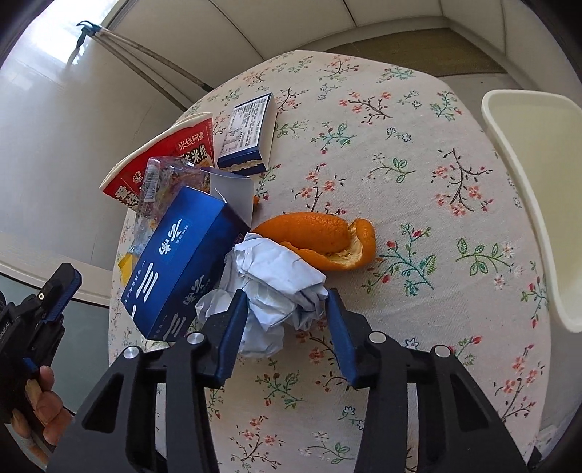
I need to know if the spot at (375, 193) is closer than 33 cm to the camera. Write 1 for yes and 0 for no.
1

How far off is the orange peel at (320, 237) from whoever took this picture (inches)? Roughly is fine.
6 in

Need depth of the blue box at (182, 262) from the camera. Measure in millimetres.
122 mm

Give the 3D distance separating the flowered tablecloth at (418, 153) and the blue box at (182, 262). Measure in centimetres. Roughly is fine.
18 cm

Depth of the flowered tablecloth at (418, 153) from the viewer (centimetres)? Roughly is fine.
14 cm

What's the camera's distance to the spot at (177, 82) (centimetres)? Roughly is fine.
72 cm

